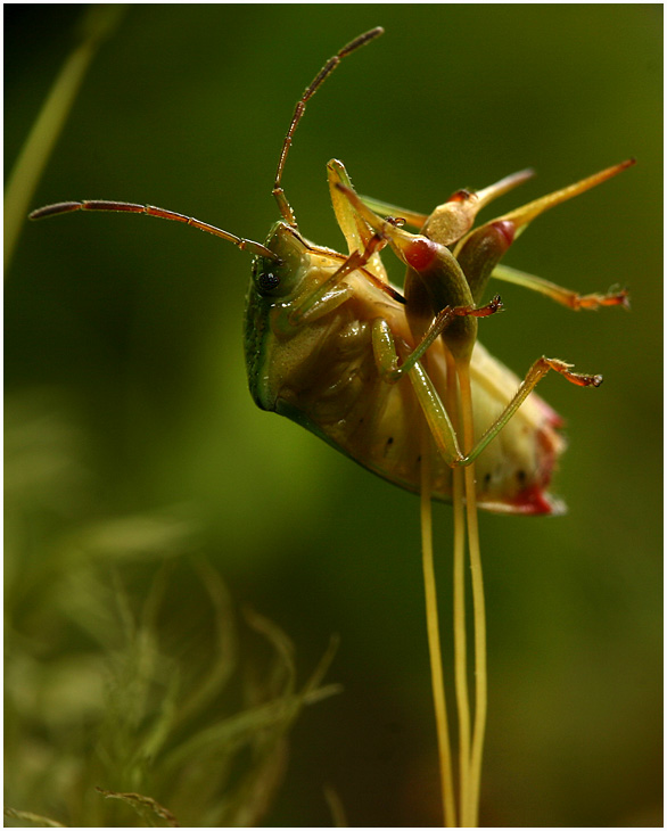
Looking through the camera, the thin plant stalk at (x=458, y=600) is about 3 centimetres away.
